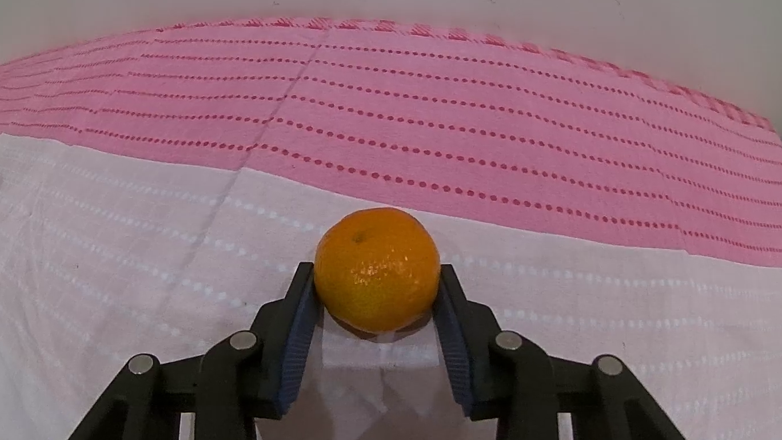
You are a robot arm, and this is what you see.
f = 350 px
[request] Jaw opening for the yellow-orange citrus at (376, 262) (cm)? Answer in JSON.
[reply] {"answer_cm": 3.8}
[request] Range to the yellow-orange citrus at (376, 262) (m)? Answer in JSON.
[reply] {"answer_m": 0.096}
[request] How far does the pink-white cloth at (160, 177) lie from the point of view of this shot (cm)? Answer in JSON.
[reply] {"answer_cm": 15.8}
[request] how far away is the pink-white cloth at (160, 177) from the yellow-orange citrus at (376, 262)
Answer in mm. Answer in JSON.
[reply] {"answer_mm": 129}
